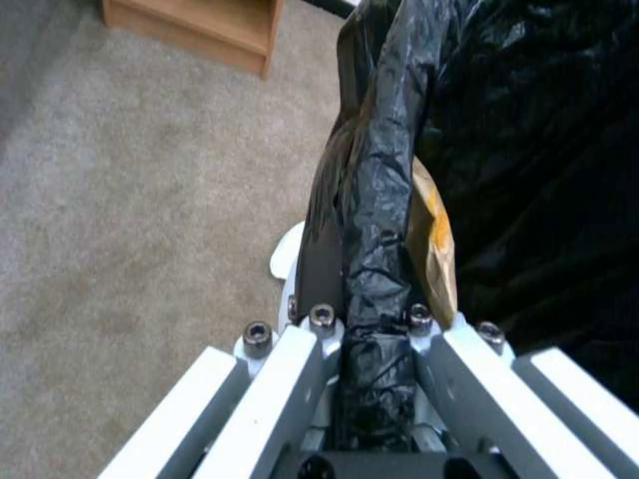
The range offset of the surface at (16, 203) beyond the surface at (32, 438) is 0.102 m.
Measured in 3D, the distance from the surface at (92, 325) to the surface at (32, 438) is 0.126 m.
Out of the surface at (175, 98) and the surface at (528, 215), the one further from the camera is the surface at (175, 98).
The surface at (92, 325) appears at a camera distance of 0.501 m.
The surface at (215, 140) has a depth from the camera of 0.733 m.
